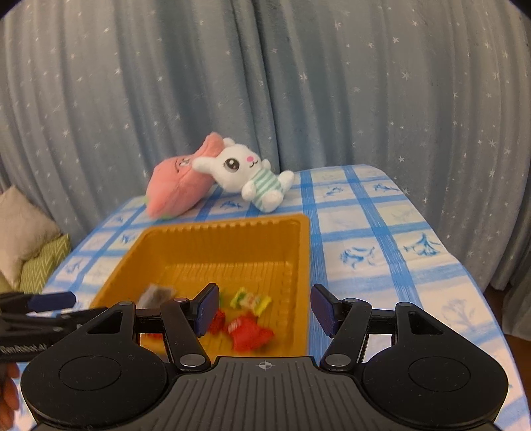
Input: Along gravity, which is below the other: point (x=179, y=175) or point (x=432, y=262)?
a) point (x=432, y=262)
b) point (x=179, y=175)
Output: a
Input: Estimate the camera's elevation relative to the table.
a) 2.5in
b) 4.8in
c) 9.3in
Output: c
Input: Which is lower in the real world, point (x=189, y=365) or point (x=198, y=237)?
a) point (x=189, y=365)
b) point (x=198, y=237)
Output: b
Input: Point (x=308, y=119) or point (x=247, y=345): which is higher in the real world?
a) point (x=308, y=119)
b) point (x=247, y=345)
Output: a
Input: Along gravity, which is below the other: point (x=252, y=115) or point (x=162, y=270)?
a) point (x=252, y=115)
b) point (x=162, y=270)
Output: b
